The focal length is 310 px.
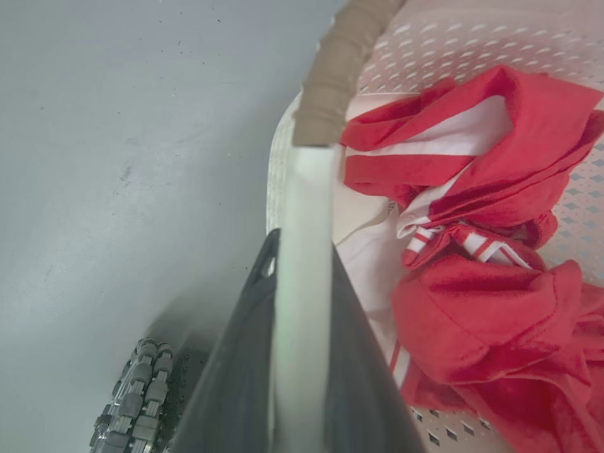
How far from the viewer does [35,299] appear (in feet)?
1.323

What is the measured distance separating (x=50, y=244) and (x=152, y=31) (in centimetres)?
29.8

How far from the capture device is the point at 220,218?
425 millimetres

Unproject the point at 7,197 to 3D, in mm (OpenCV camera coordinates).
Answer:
(-368, -35, 374)

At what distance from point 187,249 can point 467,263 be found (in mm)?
346

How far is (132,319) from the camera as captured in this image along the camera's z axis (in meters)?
0.434

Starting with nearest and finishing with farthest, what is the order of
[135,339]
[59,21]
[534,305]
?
[534,305]
[59,21]
[135,339]

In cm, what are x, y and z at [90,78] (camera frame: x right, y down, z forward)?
(-25.5, -17.9, 36.3)

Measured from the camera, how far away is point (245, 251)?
1.457 ft

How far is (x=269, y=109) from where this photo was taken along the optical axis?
399 millimetres

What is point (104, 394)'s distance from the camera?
0.454 metres

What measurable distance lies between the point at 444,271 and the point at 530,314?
0.058 meters

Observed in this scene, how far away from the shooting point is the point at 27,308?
15.92 inches

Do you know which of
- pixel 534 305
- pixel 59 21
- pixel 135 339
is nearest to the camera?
pixel 534 305

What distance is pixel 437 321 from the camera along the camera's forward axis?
0.208m

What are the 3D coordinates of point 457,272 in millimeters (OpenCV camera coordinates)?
(107, 32, 212)

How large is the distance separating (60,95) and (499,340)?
50.9 cm

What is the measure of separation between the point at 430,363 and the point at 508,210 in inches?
4.70

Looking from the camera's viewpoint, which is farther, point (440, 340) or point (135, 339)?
point (135, 339)

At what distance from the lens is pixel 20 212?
379mm

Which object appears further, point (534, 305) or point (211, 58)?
point (211, 58)

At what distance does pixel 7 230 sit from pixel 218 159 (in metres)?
0.280
